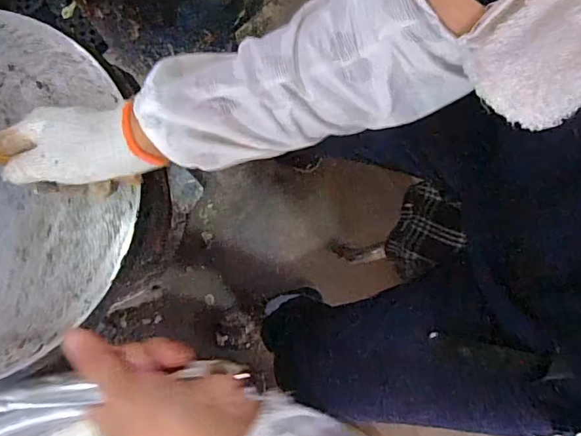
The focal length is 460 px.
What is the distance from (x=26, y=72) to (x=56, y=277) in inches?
8.67

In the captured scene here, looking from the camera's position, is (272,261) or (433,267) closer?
(433,267)

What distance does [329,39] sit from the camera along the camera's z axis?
1.069 feet

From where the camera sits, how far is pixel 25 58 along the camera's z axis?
1.517 ft

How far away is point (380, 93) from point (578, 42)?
0.477ft

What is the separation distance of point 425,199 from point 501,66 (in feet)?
1.468

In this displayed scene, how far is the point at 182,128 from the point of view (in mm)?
343

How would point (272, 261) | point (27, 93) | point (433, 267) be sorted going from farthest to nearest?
point (272, 261), point (433, 267), point (27, 93)

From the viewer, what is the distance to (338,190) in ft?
3.817

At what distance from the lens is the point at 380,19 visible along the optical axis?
29.9cm

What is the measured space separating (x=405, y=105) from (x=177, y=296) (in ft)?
2.964

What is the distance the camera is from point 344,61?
32.8 centimetres

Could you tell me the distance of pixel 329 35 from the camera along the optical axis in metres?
0.326

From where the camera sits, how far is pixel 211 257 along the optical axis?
114.2 cm

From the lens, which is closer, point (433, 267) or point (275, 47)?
point (275, 47)

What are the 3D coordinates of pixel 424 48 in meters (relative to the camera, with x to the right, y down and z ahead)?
(0.089, -0.115, 0.303)

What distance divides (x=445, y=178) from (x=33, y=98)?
20.68 inches

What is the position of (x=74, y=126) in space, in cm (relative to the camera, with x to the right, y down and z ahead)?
(-17.6, -7.6, 35.6)

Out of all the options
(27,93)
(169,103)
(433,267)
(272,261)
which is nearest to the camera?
(169,103)

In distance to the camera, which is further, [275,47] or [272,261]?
[272,261]

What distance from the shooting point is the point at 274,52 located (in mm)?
338

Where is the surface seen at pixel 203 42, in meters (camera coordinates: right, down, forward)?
(-0.146, -0.294, 0.727)

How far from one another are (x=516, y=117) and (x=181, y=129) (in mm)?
225
